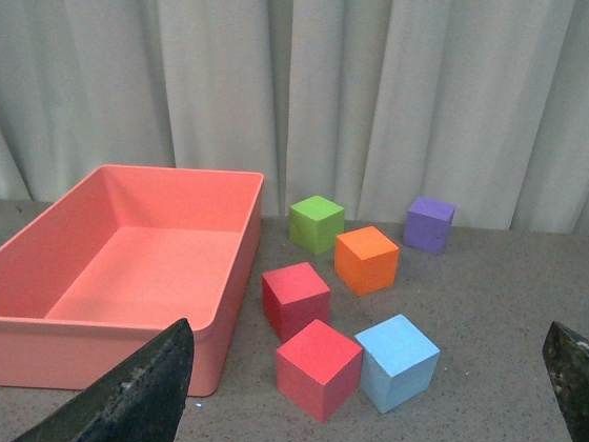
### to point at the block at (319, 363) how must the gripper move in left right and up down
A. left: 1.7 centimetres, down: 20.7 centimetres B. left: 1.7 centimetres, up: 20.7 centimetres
A

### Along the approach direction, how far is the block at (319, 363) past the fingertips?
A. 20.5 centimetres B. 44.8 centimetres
A

